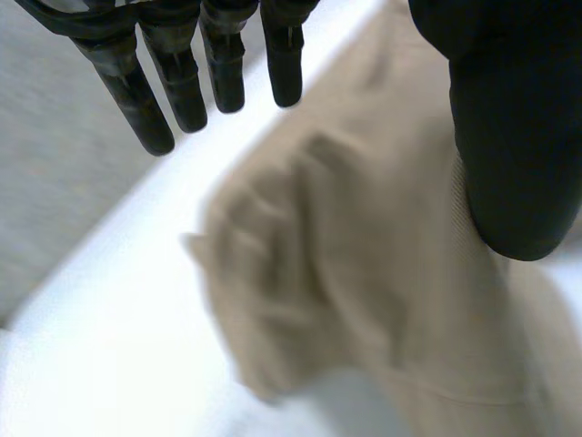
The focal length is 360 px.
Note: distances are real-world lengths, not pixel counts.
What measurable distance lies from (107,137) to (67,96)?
8.6 cm

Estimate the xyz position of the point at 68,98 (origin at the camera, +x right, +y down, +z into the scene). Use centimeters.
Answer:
(-37.8, -20.8, 59.9)

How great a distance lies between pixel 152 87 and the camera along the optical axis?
663 millimetres

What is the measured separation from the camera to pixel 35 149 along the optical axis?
593 millimetres

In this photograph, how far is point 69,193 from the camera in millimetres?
637

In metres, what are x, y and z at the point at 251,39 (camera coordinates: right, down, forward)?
(-0.085, -0.381, 0.744)

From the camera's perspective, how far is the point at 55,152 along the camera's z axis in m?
0.61

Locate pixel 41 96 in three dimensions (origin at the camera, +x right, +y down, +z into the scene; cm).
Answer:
(-41.0, -20.4, 57.9)

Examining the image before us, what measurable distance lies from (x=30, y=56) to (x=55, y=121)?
100mm

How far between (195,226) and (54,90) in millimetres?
356

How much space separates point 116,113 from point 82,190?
15.5cm

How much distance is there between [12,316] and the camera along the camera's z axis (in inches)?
24.82

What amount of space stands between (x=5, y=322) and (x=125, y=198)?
0.29m

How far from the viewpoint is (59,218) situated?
0.64m

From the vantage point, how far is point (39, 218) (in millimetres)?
622

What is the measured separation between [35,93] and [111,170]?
0.17 m

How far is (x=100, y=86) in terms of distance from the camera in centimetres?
61.9

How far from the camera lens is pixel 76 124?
0.61 metres
